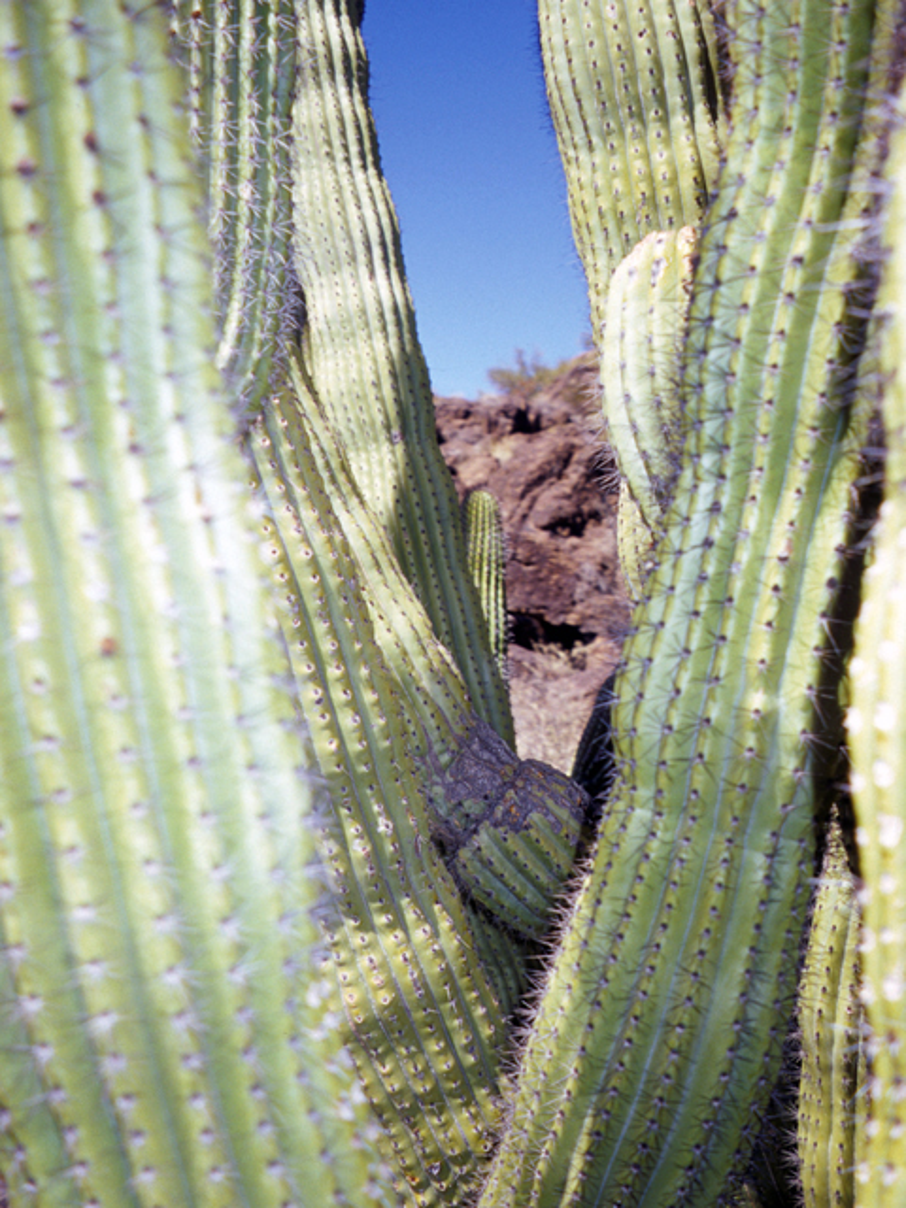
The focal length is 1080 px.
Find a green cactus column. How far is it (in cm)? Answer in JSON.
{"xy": [646, 385], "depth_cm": 139.5}
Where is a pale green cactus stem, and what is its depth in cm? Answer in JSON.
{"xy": [382, 850], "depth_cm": 127.3}
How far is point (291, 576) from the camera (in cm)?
124.6
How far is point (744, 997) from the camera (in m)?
1.014
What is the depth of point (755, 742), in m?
0.997
